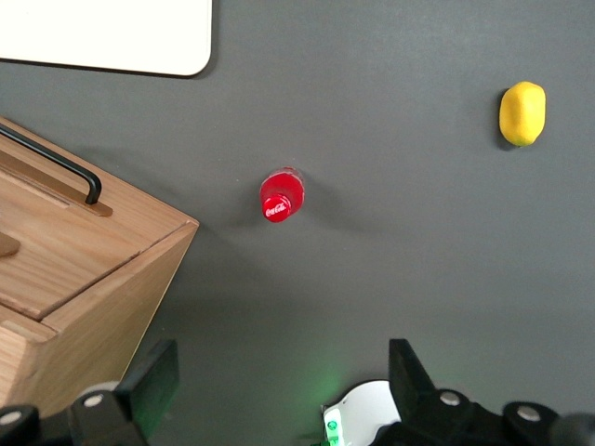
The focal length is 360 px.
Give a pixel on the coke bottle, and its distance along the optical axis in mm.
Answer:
(277, 200), 341 mm

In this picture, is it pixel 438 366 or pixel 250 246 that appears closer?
pixel 250 246

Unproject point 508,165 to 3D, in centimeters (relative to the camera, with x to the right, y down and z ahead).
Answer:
(30.1, -8.4, 51.9)

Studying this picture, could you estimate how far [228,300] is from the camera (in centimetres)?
56.6

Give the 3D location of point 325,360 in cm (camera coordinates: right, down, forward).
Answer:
(4.0, 23.0, 59.5)

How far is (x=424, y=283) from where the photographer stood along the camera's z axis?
1.846ft

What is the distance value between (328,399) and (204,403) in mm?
213

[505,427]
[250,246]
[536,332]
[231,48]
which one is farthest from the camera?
[536,332]

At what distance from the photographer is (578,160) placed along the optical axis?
1.700ft

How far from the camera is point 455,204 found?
1.746 feet

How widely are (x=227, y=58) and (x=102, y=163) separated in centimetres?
23.3

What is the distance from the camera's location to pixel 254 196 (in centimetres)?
52.6

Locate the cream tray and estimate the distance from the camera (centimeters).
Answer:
(102, 32), 47.0 centimeters

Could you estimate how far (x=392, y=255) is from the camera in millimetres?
551

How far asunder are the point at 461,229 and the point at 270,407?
0.435 metres

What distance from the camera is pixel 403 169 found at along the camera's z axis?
519 millimetres

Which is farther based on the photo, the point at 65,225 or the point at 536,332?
the point at 536,332

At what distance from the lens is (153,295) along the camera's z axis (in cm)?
47.2

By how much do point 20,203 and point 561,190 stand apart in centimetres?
67.5
